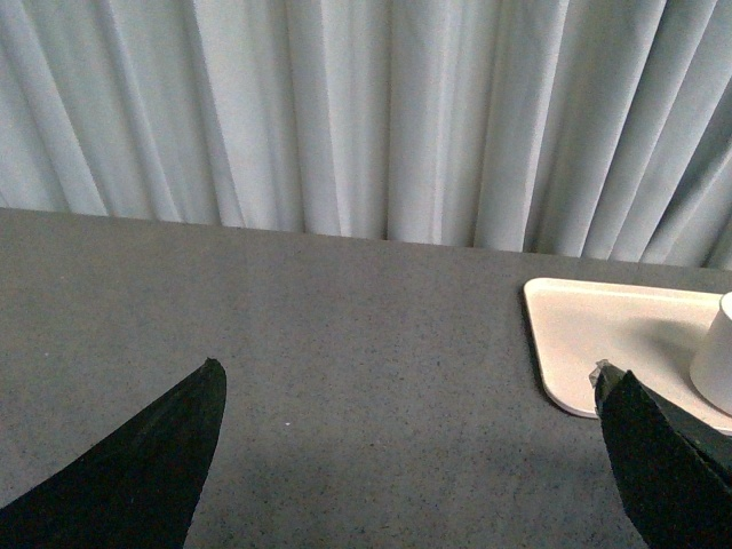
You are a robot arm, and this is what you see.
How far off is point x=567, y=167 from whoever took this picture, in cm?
61.0 centimeters
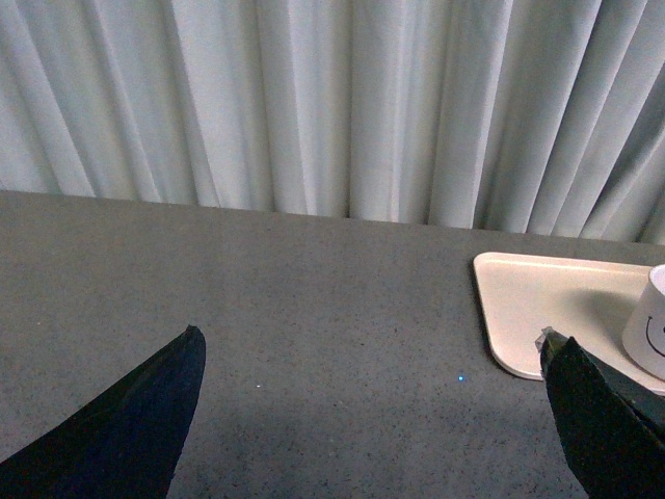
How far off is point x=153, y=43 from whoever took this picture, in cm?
59.9 centimeters
